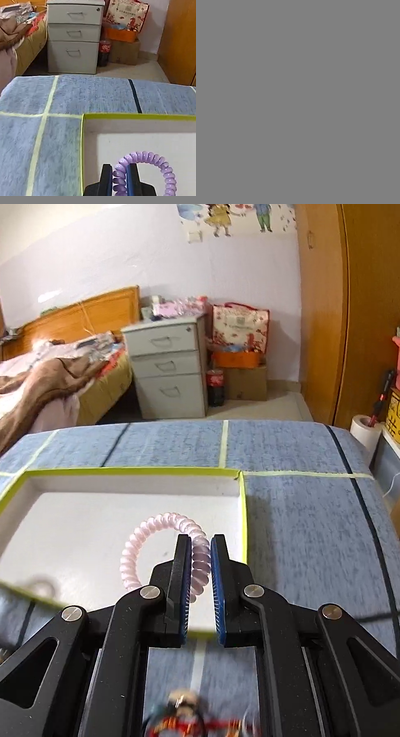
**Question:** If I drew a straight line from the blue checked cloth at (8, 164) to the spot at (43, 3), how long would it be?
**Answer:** 5.1 ft.

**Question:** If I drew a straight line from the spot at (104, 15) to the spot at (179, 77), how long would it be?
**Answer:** 2.6 ft.

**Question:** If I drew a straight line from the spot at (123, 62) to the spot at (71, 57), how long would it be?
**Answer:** 1.7 ft.

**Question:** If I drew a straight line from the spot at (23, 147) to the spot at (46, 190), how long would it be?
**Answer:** 0.2 ft.

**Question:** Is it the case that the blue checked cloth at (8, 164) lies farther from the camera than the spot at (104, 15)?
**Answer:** Nope.

